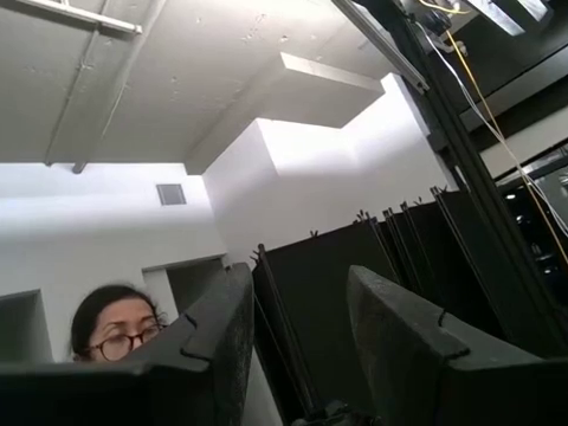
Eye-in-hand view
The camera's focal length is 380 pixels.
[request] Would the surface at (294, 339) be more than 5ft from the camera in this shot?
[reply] Yes
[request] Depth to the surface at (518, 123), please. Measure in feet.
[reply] 11.6ft
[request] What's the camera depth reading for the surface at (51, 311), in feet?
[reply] 8.7ft
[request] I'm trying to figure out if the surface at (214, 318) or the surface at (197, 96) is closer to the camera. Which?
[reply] The surface at (214, 318)
